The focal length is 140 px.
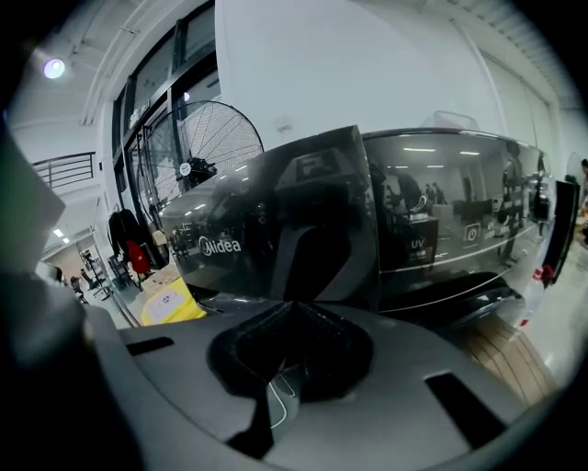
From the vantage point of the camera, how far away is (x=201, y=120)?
1.918 ft

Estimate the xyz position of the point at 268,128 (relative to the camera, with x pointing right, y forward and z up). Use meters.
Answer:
(-0.168, 0.771, 0.671)

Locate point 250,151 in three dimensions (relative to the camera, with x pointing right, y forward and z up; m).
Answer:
(-0.228, 0.640, 0.415)

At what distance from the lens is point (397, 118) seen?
579 millimetres

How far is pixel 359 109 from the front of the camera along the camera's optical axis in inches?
24.35

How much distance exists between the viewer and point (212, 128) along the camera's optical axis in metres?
0.603

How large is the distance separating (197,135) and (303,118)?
645 millimetres

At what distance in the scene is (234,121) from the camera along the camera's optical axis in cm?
58.9

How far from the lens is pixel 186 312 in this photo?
1.217 feet

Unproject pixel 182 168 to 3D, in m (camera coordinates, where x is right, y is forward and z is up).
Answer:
(-0.556, 0.542, 0.312)

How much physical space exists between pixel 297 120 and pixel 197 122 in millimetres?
603

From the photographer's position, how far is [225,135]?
622mm

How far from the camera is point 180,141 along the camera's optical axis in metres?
0.561

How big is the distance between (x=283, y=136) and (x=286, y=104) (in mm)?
219

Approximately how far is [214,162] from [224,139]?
5.57 inches

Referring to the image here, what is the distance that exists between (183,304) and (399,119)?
4.675 ft

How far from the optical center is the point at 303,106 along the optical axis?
677 mm
